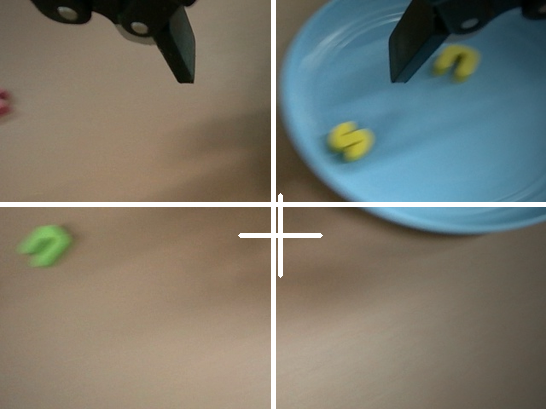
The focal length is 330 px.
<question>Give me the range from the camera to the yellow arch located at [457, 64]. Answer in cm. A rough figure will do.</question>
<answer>It's about 22 cm away.</answer>
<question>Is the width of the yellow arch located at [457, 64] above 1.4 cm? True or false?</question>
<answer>true</answer>
